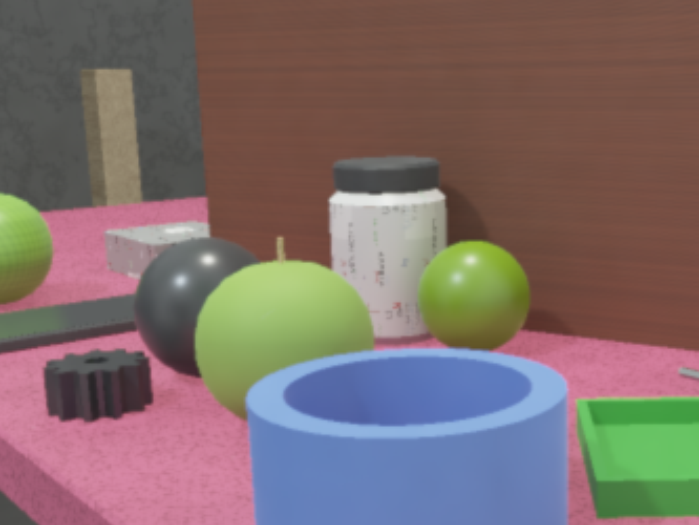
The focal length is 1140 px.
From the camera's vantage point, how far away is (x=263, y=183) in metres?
0.72

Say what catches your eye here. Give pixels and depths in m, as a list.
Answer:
- jar (387,238): 0.585 m
- gear (97,385): 0.495 m
- tray (679,450): 0.408 m

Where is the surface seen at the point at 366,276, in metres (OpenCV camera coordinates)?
(0.009, 0.007, 0.592)

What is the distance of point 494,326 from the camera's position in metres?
0.55

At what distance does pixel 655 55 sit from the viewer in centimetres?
54.9

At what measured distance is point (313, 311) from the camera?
0.44 m

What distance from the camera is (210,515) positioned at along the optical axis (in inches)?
15.02

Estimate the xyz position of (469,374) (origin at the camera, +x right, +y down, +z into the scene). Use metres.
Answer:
(0.040, 0.038, 0.379)

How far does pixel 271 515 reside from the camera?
327 mm

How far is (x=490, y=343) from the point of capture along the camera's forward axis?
557 mm

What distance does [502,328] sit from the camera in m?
0.55
